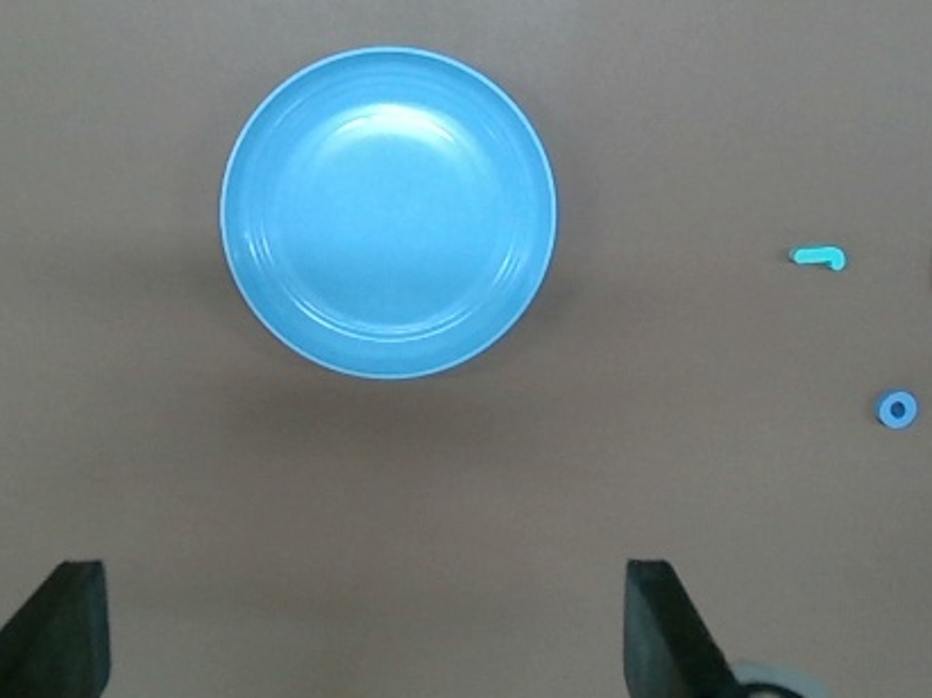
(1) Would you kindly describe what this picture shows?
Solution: A blue plate sits on a plain brownish-grey surface with a small turquoise hooked piece and a small blue ring to its right, while two dark gripper fingers show at the bottom edge.
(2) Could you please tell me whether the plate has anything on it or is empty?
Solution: The plate is empty.
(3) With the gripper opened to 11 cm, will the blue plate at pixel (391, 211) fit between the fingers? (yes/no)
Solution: no
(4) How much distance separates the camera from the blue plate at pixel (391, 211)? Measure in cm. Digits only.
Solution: 53.6
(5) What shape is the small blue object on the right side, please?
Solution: It is a round ring with a hole in the middle.
